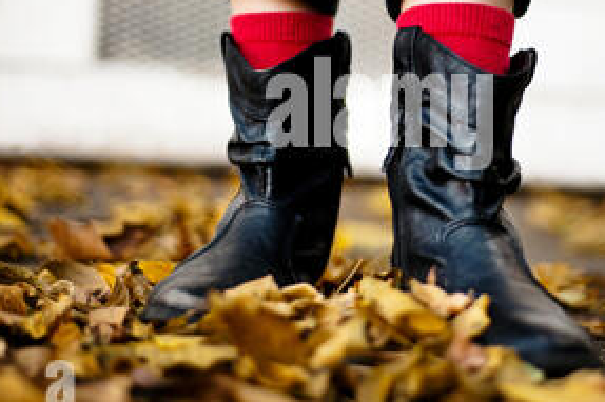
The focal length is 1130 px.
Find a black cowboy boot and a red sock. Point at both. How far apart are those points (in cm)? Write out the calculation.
Black cowboy boot: at (471, 196), depth: about 91.7 cm
Red sock: at (469, 32), depth: about 94.6 cm
Difference in the image plane: about 13.6 cm
Depth difference = 94.6 - 91.7 = 2.9 cm
Total distance = sqrt(difference in the image plane^2 + depth difference^2) = sqrt(13.6^2 + 2.9^2) = 13.9 cm
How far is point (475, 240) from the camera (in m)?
0.902
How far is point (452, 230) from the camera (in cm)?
91.3
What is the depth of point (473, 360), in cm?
80.4
